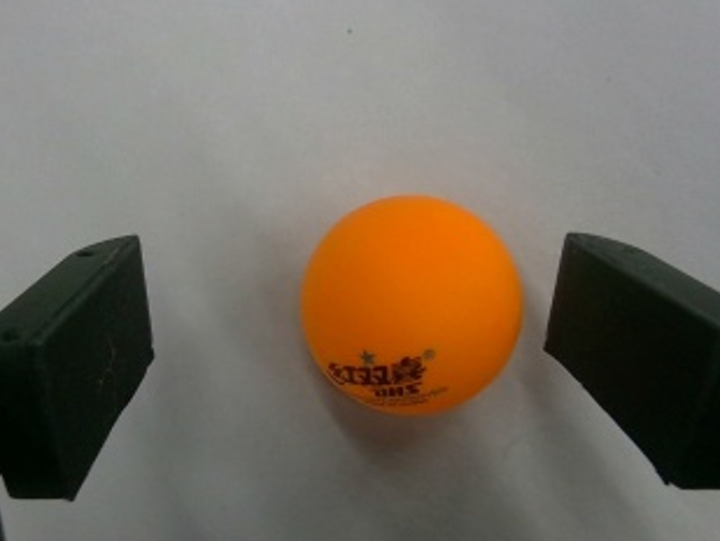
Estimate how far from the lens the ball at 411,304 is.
Estimated at 79 mm.
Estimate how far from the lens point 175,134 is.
Estimated at 118 mm.
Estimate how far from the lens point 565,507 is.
Estimated at 114 mm.
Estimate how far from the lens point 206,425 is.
Estimated at 113 mm.
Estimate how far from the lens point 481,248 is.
Estimated at 84 mm.
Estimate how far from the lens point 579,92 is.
Estimated at 122 mm.
